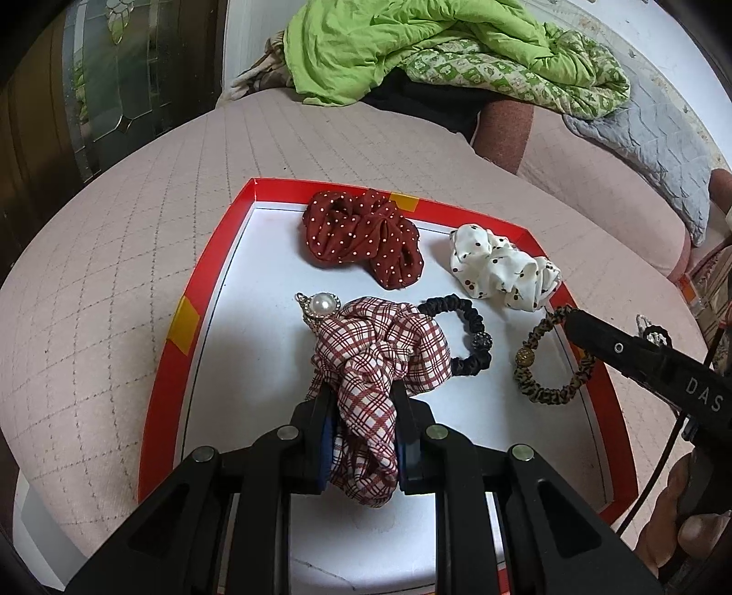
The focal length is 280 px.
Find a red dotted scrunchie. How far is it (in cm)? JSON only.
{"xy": [362, 238], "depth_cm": 16.0}
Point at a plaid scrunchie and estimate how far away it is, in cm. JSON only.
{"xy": [384, 353], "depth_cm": 10.9}
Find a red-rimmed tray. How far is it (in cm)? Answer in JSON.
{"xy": [158, 380], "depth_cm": 9.1}
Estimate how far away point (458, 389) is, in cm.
14.4
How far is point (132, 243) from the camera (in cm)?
16.9
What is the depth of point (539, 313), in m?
0.20
